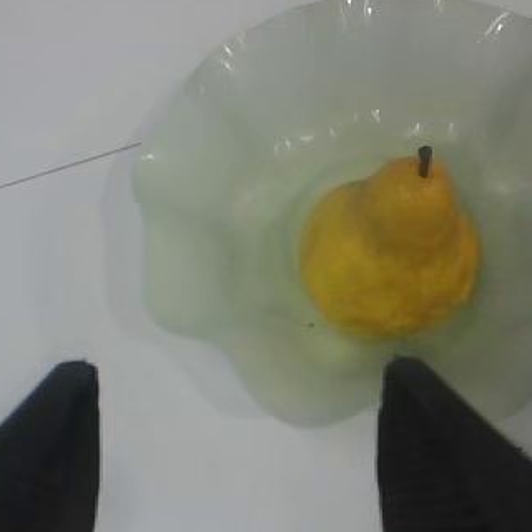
**Question:** I want a half-size crop that includes the yellow pear. Which half do I discard, left or right?
**Answer:** Left

**Question:** From which side should air be blown at the yellow pear to move it toward the photo's middle, right or left?
**Answer:** Right

